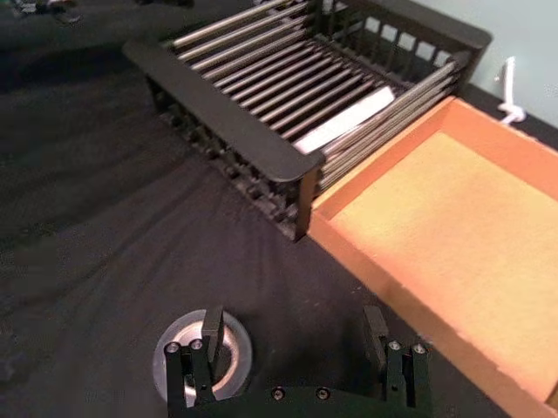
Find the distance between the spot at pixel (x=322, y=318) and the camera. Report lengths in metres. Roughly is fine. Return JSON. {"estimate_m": 0.25}
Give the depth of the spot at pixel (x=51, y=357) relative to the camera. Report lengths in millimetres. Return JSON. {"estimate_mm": 231}
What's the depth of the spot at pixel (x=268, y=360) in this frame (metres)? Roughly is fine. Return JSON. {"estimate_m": 0.23}
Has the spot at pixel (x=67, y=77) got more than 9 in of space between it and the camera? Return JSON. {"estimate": true}
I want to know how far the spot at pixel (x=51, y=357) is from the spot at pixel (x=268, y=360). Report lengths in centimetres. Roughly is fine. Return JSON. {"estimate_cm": 15}
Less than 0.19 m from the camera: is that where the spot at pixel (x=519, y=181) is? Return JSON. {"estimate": false}
